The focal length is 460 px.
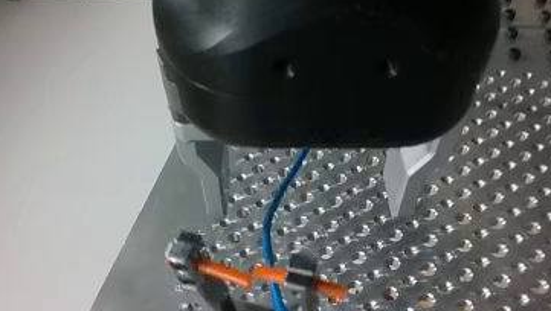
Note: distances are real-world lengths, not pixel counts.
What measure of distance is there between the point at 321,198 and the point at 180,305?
11.4 cm

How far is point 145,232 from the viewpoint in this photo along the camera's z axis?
30.9 cm

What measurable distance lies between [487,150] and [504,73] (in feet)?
0.29

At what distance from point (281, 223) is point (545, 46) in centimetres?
28.1

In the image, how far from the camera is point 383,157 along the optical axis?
1.091 ft

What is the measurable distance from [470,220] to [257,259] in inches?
5.37

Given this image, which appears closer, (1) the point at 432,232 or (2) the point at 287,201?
(1) the point at 432,232

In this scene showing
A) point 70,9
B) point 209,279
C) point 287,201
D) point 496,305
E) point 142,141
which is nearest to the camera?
point 209,279

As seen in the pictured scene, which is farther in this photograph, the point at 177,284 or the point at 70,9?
the point at 70,9

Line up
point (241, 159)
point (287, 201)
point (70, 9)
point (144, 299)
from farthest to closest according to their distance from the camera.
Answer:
point (70, 9) > point (241, 159) > point (287, 201) > point (144, 299)

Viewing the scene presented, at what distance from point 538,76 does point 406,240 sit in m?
0.19

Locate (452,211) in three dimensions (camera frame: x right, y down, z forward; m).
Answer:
(0.114, 0.036, 0.298)

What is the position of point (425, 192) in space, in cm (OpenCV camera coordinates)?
(9.9, 2.5, 30.9)

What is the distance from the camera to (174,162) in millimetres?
351

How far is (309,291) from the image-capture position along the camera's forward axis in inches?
3.82

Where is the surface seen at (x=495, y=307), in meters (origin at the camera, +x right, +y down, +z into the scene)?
(0.120, 0.083, 0.253)

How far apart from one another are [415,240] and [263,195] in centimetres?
10.4

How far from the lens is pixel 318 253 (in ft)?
0.94

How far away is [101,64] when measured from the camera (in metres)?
0.49

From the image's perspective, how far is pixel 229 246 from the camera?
0.969ft

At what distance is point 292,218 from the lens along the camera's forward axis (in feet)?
1.00

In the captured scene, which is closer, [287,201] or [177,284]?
[177,284]

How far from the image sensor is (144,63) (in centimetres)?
48.0
